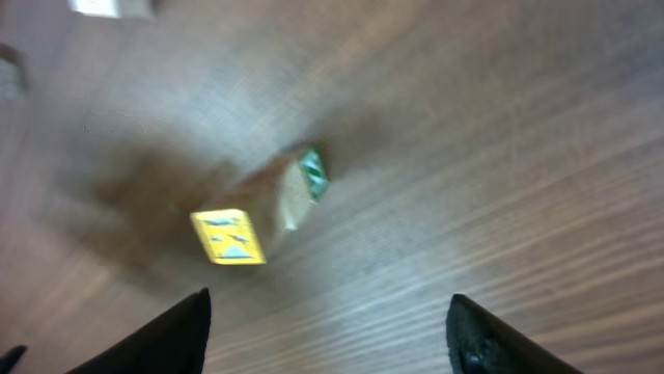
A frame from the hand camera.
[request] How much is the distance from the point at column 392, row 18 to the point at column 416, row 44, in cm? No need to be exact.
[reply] About 2 centimeters
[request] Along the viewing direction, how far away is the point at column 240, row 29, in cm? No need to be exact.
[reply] About 21 centimeters
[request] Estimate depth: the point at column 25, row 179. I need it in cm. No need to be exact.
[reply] About 35 centimeters
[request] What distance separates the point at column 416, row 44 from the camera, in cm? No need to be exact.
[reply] About 18 centimeters
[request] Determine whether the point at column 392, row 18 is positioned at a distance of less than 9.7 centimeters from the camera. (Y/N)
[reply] N
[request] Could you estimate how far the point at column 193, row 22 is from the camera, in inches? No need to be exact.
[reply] About 8 inches
